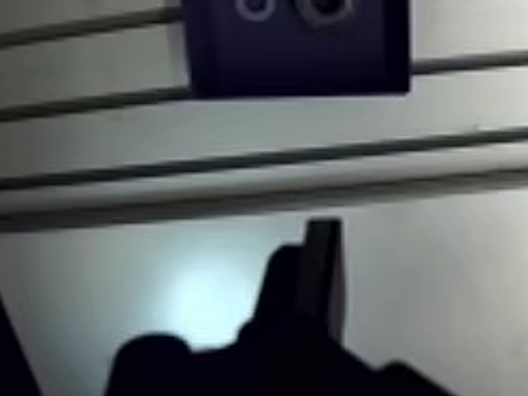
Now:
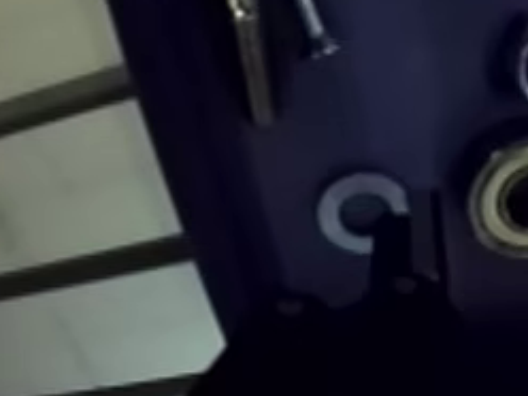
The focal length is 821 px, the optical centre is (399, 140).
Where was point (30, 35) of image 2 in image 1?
out of view
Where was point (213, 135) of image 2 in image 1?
out of view
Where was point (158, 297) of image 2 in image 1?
[154, 41]
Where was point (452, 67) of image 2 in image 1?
out of view
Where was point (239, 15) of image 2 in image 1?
out of view
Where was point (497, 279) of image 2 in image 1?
[311, 46]
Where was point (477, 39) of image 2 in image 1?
out of view
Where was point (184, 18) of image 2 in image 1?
out of view
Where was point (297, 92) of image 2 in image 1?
out of view
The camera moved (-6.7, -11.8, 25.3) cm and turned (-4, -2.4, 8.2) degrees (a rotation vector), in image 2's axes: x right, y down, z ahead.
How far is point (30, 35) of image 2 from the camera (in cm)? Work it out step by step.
In image 1: out of view, so can't triangulate
Depth by eye ≈ 18.3 cm
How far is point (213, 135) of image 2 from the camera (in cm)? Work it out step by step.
In image 1: out of view, so can't triangulate
Depth by eye ≈ 18.4 cm
